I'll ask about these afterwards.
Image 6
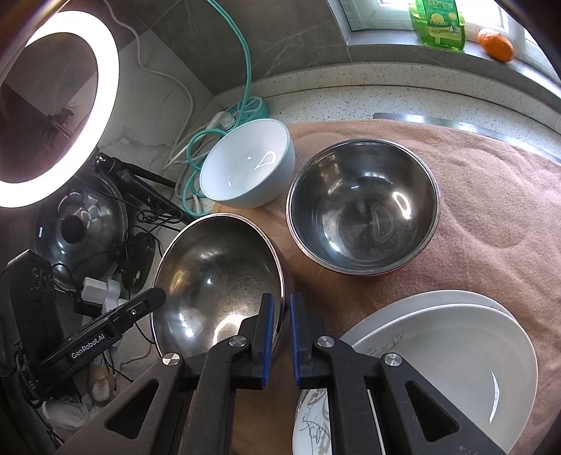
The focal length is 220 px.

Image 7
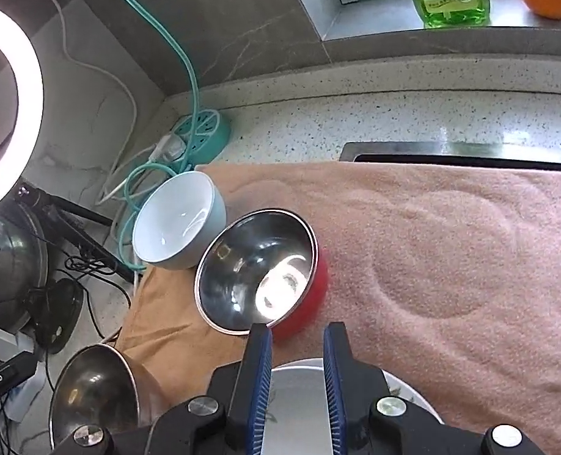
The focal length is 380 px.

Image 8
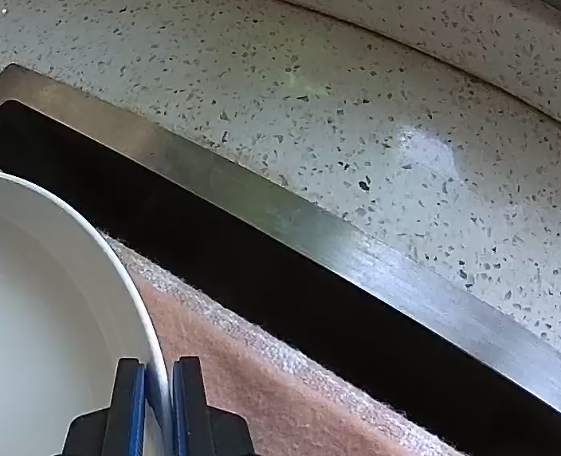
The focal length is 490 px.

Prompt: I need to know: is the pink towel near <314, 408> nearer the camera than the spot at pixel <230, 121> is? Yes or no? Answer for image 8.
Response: Yes.

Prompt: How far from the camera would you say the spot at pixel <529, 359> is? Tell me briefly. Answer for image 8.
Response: Somewhere near 0.160 meters.

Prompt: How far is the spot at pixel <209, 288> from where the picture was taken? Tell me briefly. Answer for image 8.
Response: 0.184 meters, roughly.

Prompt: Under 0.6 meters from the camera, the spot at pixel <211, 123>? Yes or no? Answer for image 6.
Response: Yes.

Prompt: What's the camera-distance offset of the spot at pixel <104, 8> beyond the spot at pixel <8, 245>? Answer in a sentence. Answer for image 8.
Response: My estimate is 0.104 meters.

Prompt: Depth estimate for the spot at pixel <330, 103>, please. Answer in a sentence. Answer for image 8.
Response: I'd say 0.211 meters.

